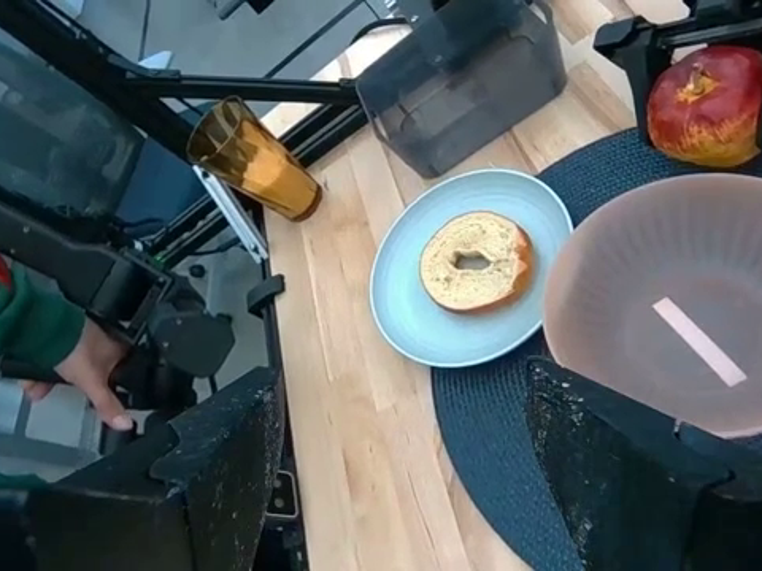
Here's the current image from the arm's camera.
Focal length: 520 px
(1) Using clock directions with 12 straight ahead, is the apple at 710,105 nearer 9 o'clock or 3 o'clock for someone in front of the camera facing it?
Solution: 9 o'clock.
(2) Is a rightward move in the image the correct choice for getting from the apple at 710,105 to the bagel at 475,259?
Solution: No.
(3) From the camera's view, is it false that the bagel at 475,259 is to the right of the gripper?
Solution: No.
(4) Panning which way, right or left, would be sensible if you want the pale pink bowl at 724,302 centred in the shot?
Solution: Right.
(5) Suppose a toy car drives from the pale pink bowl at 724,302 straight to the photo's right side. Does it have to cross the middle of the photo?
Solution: No.
